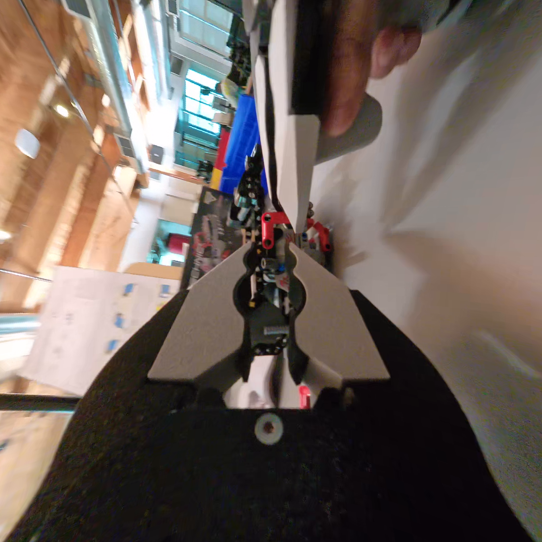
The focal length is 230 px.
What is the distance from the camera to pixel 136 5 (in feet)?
14.487

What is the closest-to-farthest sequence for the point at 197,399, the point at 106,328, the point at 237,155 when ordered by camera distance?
the point at 197,399
the point at 106,328
the point at 237,155

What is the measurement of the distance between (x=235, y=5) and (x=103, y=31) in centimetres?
177.9

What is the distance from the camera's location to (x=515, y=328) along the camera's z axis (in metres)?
0.087

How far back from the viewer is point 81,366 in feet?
1.745

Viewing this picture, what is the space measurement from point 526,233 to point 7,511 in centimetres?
760.1

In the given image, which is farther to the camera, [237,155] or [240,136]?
[237,155]

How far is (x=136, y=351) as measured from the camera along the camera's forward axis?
0.071 meters

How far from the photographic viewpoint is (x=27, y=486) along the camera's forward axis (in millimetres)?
4467

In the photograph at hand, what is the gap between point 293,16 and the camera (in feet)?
0.274

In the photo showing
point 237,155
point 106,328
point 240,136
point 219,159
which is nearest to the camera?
point 106,328

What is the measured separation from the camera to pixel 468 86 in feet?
0.401

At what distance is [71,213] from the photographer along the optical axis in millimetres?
4706

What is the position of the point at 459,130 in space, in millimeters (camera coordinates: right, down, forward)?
(100, -74, 123)

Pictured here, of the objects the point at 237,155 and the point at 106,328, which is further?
the point at 237,155

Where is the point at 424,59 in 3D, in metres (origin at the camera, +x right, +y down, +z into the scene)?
(0.103, -0.141, 0.154)

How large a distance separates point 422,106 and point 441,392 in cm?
17.2

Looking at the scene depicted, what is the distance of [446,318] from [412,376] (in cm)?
6.4

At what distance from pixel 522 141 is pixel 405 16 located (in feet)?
0.276

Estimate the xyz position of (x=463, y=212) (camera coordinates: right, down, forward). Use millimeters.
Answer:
(93, -28, 112)

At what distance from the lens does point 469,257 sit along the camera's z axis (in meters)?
0.106

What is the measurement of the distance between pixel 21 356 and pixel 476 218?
194.57 inches
